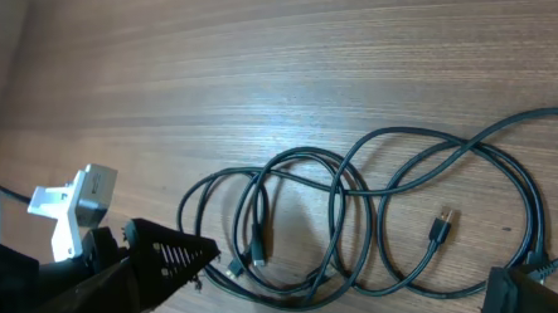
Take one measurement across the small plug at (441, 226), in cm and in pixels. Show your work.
Actual span: about 3.1 cm
Endpoints: (435, 242), (449, 209)
Span in the image = sqrt((449 - 435)^2 + (242 - 209)^2) = 36 px
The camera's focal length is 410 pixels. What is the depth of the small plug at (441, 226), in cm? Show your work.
Depth = focal length * actual span / span in the image = 410 * 3.1 / 36 = 35.3 cm
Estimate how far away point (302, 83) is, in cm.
46.2
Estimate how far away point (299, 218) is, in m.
0.429
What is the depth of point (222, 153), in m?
0.499
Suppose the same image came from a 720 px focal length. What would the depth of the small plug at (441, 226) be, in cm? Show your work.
Depth = focal length * actual span / span in the image = 720 * 3.1 / 36 = 62.0 cm
